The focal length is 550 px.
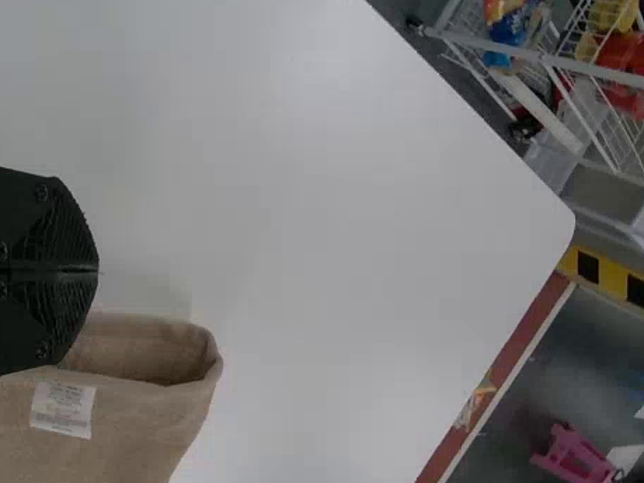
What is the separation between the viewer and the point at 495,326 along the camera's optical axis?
1.885 ft

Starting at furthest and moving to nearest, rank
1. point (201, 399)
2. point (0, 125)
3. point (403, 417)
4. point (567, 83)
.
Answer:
point (567, 83), point (403, 417), point (201, 399), point (0, 125)

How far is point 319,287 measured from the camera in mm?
374

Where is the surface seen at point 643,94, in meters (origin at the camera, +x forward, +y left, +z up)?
(1.247, -0.689, 0.314)

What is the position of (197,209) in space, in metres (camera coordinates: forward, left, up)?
(0.285, 0.065, 0.016)

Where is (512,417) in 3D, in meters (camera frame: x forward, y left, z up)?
(3.386, -1.159, -1.076)

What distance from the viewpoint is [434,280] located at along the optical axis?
461mm

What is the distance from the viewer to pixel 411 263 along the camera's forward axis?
0.429m

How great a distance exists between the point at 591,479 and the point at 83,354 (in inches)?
172.74

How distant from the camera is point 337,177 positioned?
339 mm

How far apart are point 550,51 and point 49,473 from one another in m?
1.352

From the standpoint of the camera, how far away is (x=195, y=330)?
0.312 m

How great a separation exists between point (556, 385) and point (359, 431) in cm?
352.8

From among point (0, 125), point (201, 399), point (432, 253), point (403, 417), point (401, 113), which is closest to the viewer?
point (0, 125)

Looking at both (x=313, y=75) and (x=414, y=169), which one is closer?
(x=313, y=75)

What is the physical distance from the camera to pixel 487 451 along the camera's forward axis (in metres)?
3.384

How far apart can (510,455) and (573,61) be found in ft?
10.588

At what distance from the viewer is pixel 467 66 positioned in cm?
155.0

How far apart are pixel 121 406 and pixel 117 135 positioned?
0.442ft

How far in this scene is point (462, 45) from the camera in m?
1.431

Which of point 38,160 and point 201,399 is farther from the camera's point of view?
point 201,399

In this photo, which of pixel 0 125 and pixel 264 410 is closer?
pixel 0 125

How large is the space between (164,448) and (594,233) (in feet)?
6.823
